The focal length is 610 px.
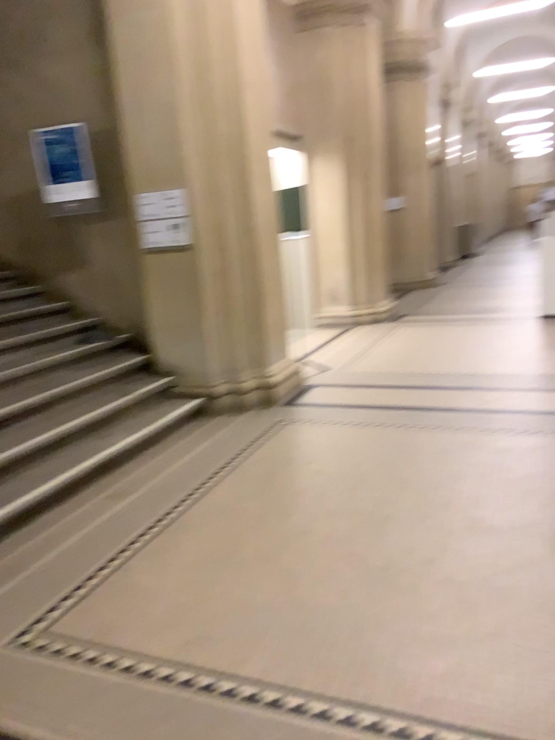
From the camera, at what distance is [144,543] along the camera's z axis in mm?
3018

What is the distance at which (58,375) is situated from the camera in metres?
4.74

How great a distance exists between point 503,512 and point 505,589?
0.68 m

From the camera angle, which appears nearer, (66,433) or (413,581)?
(413,581)

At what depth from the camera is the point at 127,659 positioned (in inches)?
86.2

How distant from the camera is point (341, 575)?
2.59 m

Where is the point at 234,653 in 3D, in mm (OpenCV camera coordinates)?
(-159, 1018, 2176)

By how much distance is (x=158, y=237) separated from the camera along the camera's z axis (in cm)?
489

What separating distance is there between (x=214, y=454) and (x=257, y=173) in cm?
233

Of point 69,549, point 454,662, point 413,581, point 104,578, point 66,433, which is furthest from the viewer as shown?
point 66,433

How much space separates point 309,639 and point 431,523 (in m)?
1.01

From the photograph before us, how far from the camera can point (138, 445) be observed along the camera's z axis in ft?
14.1

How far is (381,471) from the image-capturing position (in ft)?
12.0

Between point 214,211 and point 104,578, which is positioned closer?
point 104,578

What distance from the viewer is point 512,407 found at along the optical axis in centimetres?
459

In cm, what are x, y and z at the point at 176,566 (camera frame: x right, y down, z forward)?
(-46, 90, 278)

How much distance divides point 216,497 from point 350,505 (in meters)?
0.77

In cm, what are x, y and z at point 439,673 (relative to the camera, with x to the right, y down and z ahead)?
(52, 100, 199)

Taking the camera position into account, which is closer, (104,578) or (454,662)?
(454,662)

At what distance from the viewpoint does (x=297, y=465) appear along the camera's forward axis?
3834mm

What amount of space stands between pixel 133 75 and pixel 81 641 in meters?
4.07

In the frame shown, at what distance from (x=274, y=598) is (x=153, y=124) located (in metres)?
3.67

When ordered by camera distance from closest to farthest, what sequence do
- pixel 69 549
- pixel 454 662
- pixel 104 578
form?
pixel 454 662 → pixel 104 578 → pixel 69 549
